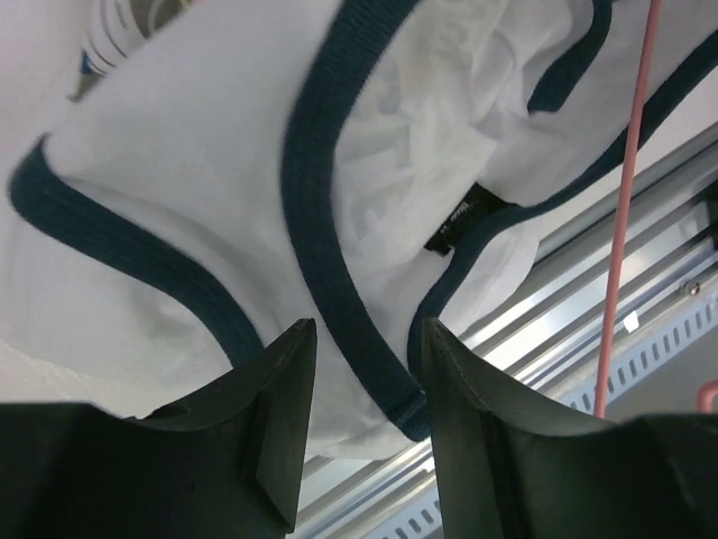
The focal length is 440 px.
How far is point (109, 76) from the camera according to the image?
0.112m

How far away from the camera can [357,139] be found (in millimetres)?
135

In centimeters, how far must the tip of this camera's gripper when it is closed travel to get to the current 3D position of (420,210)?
4.9

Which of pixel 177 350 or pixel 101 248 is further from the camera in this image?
pixel 177 350

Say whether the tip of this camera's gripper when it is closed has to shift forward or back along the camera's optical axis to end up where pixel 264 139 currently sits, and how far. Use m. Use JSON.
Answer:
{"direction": "back", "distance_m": 0.023}

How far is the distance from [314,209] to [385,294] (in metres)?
0.069

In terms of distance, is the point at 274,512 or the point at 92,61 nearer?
the point at 274,512

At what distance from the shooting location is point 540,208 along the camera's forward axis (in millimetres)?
212

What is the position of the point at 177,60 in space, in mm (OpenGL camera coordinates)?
(-48, 54, -111)

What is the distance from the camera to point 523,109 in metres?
0.192

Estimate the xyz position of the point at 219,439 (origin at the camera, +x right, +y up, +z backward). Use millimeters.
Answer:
(-19, -22, -57)

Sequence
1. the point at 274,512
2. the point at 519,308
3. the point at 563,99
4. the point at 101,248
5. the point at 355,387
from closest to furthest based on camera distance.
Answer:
the point at 274,512
the point at 101,248
the point at 355,387
the point at 563,99
the point at 519,308

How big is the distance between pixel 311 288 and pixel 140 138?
0.066 meters

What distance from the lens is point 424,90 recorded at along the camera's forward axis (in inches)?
5.37

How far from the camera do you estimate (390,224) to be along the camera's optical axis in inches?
6.36

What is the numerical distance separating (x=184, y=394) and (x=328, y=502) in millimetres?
124

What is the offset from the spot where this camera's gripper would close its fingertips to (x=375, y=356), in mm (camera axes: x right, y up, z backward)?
(3, -10, 2)

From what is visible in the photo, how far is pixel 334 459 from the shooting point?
0.272 meters

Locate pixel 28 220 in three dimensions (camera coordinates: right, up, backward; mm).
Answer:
(-90, 13, -115)

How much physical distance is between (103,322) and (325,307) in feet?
0.400

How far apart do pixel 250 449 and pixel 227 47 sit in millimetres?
97

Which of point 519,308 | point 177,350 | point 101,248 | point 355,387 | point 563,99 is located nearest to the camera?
point 101,248

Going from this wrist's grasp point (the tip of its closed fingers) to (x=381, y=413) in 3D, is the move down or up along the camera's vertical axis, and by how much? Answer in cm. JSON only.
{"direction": "down", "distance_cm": 2.9}

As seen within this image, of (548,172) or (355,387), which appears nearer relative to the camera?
(355,387)

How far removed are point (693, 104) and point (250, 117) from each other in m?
0.283

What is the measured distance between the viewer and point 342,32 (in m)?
0.116

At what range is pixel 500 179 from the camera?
20.6cm
